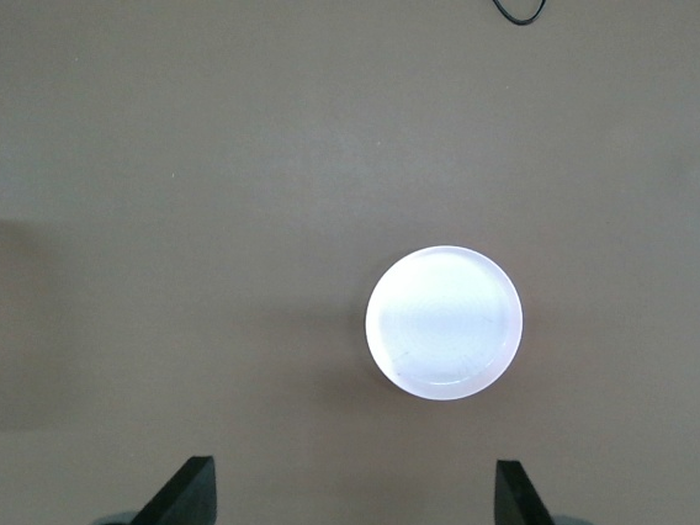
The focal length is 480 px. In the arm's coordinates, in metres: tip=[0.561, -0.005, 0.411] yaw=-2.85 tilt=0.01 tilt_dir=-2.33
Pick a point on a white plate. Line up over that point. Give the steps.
White plate: at (444, 313)
Going straight down, the gripper lands at: (375, 311)
Offset right in the picture ≈ 0.082 m
Offset up in the picture ≈ -0.005 m
Picture right, in the arm's axes = (cos(yaw), sin(yaw)) = (cos(-2.85), sin(-2.85)) = (-0.958, -0.287)
Picture up, in the arm's axes = (-sin(yaw), cos(yaw)) = (0.287, -0.958)
Move = offset right · picture right + offset up · picture up = 0.082 · (-0.958, -0.287) + (-0.005) · (0.287, -0.958) = (-0.080, -0.019) m
New position = tip + move = (0.561, -0.005) + (-0.080, -0.019) = (0.481, -0.024) m
Length of the move = √((-0.080)² + (-0.019)²) = 0.082 m
Lined up already (within 0.02 m)? 0.082 ≥ 0.02, so no
